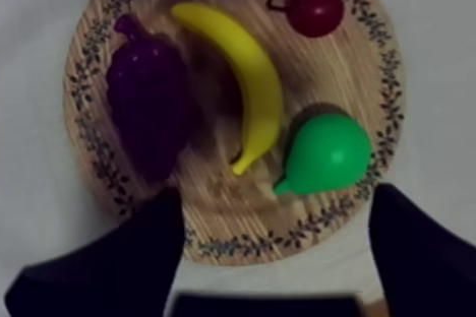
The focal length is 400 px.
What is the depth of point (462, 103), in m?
0.408
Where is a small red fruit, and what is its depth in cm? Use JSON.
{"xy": [313, 3], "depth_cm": 30.3}
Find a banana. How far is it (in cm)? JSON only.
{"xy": [199, 16], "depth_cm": 29.2}
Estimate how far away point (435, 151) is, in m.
0.404
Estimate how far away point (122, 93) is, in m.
0.264
